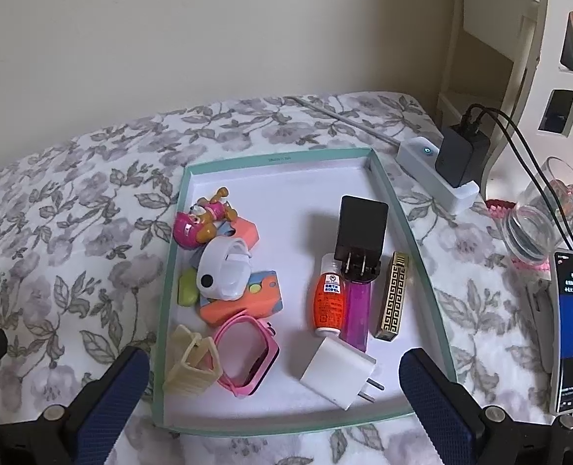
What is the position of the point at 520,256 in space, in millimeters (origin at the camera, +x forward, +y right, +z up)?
(288, 284, -21)

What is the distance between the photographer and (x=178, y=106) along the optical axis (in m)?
0.526

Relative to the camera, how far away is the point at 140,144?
0.455 metres

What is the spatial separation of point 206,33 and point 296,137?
26.2 centimetres

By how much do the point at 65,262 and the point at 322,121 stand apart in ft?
1.377

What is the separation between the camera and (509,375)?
0.200 metres

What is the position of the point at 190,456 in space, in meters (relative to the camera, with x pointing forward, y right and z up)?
(0.180, -0.074, -0.173)

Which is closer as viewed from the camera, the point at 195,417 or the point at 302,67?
the point at 195,417

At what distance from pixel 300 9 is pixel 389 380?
0.543 meters

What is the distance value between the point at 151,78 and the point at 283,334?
1.682 ft

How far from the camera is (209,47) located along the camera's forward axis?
1.491 ft

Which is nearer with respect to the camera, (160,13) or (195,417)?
(195,417)

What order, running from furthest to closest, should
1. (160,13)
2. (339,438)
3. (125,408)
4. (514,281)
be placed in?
(160,13) → (514,281) → (339,438) → (125,408)

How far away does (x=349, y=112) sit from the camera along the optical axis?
46.8cm

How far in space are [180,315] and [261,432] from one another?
0.129 metres

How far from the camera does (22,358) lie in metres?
0.226

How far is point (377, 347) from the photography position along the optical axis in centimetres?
23.1

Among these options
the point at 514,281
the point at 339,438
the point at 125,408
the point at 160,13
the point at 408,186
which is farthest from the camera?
the point at 160,13

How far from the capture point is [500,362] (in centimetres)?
20.9

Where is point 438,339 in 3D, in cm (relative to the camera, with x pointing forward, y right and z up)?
(21.6, 12.6, -8.4)

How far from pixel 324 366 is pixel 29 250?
43.4cm

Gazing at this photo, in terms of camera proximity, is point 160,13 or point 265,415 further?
point 160,13

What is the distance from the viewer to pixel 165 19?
1.317 feet
